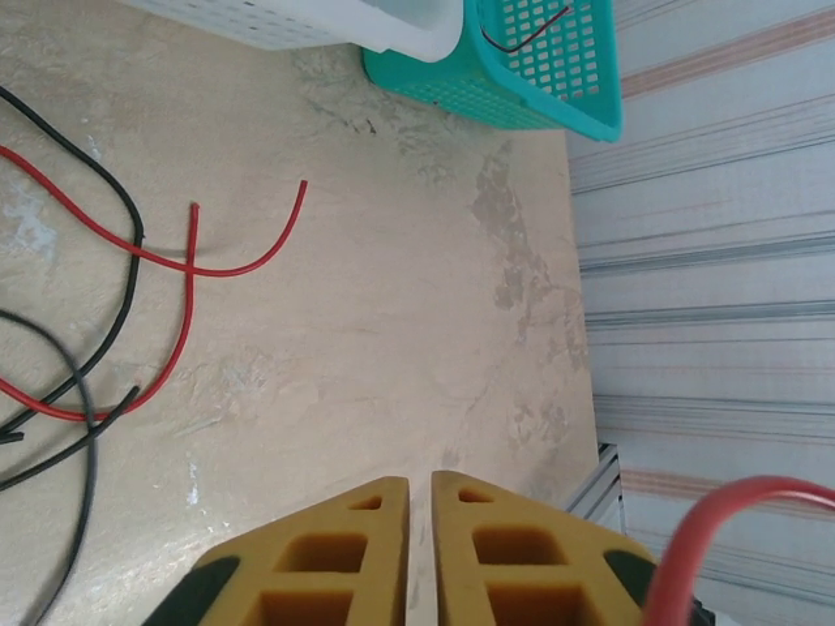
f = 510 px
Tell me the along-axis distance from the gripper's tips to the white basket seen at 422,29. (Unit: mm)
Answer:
191 mm more.
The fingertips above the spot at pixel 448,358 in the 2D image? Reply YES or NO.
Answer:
NO.
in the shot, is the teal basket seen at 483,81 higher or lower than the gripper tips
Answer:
In the shot, the teal basket seen at 483,81 appears higher than the gripper tips.
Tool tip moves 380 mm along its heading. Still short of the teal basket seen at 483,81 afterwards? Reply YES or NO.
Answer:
NO
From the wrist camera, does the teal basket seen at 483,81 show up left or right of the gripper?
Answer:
The teal basket seen at 483,81? right.
